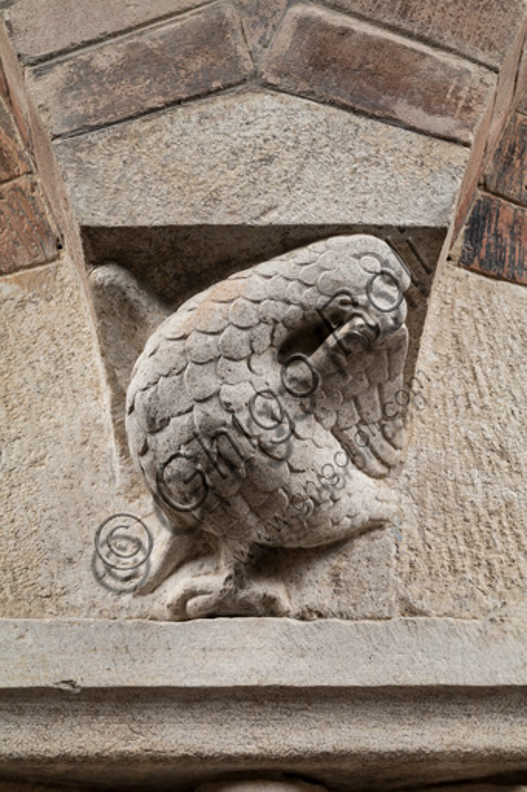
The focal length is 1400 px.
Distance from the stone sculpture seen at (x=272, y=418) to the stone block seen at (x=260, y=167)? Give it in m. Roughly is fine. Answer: 0.3 m
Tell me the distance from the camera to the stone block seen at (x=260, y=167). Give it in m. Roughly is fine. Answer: 1.6 m
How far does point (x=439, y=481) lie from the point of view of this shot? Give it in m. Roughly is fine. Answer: 1.6 m
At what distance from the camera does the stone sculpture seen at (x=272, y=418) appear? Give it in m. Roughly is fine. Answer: 1.5 m
